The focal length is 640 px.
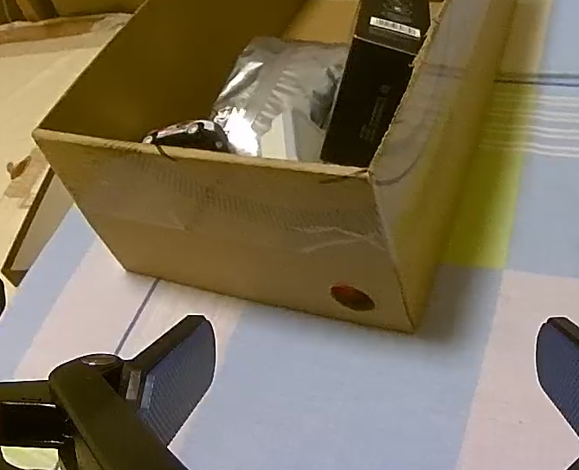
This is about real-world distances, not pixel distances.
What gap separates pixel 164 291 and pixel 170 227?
78mm

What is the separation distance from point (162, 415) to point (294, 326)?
27.6 cm

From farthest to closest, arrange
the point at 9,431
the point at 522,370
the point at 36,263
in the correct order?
1. the point at 36,263
2. the point at 522,370
3. the point at 9,431

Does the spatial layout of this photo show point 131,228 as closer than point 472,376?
No

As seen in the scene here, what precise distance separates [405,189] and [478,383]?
0.368 feet

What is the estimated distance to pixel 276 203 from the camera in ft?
0.980

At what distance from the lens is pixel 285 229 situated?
1.030ft

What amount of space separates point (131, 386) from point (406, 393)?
25.7cm

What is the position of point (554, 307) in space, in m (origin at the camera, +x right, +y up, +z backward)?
(0.145, -0.042, -0.335)

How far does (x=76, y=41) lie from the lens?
130.8cm

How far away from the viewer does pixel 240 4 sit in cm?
51.3

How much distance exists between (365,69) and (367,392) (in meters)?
0.172

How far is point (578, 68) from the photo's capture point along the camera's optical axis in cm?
44.6

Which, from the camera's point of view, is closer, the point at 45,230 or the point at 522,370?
the point at 522,370

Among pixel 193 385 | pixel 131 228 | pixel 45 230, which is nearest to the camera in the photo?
pixel 193 385

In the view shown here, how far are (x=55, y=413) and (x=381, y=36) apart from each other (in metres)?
0.281

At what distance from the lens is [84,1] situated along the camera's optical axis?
1346 millimetres

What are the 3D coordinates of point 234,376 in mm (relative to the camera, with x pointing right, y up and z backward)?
(-33, -83, -371)

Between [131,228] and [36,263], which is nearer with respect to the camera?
[131,228]

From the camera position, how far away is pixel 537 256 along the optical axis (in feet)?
1.178

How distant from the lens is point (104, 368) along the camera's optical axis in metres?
0.099

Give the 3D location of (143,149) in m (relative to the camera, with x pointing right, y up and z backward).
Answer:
(-0.073, 0.041, -0.312)

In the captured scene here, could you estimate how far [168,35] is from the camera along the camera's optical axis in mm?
444
